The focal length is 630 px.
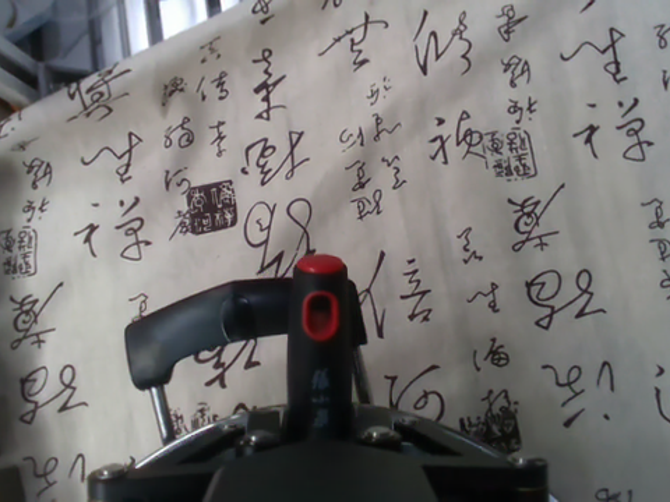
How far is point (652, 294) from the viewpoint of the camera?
0.363 m

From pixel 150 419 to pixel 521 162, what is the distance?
26.8cm

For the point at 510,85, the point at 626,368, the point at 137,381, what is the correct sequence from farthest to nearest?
the point at 510,85 > the point at 626,368 > the point at 137,381

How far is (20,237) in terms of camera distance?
391 millimetres

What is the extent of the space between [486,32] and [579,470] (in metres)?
0.260

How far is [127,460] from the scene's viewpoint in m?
0.373

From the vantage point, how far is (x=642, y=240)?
367 mm

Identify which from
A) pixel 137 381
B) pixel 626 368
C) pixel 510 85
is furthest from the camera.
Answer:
pixel 510 85

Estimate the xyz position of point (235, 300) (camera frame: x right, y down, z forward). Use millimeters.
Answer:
(-42, 21, 267)

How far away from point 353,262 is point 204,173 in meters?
0.109

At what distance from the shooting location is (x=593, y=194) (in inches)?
14.66

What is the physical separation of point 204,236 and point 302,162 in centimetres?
7.5

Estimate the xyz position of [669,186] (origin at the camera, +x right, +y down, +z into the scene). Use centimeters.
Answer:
(19.4, -3.8, 37.0)

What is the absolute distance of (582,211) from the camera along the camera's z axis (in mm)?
372

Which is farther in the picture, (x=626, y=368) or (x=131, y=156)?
(x=131, y=156)

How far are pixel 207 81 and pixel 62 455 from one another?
24.2cm

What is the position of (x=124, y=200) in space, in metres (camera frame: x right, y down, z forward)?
(-0.129, -0.031, 0.387)

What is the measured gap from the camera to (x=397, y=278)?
375 mm

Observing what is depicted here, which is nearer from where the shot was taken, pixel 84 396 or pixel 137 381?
pixel 137 381

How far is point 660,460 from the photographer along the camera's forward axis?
35.2cm

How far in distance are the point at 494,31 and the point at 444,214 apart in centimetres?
11.6

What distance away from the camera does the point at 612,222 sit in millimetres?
370
